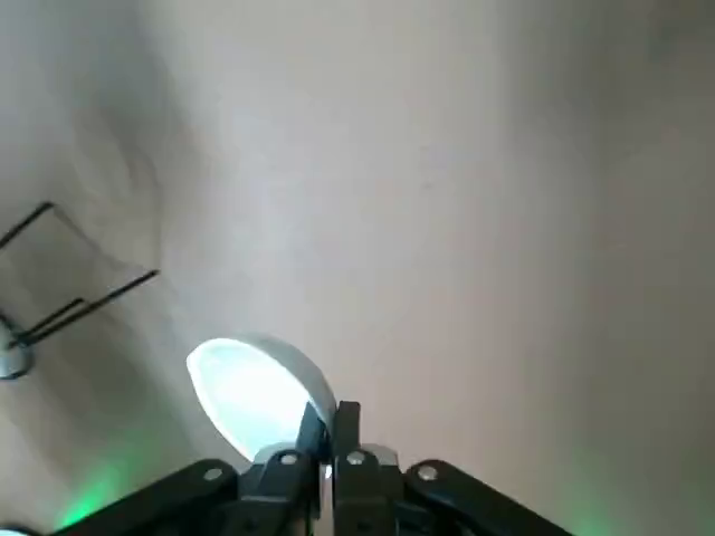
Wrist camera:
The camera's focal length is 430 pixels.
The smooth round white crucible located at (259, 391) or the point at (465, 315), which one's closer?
I'd say the smooth round white crucible located at (259, 391).

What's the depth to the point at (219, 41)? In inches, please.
The point at (219, 41) sits about 11.5 inches away.

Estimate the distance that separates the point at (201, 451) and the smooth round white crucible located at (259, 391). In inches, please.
Approximately 17.5 inches.

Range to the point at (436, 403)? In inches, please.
I'd say 16.7 inches.

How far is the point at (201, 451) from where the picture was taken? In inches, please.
The point at (201, 451) sits about 21.3 inches away.

